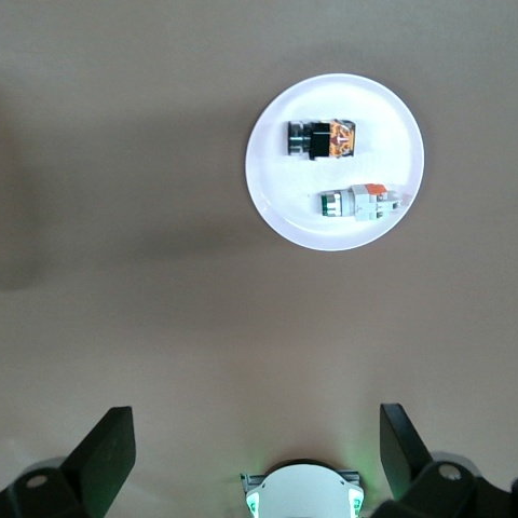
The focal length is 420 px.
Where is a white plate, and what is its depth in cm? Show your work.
Location: (287, 183)
Edge pixels: (246, 161), (423, 161)
Size in the image = 423 - 246 = 177 px
Physical size ≈ 18.4 cm
Distance = focal length · physical size / size in the image = 420 · 18.4 / 177 = 43.7 cm
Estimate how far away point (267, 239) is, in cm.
48.8
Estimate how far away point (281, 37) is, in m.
0.40
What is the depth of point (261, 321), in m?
0.54
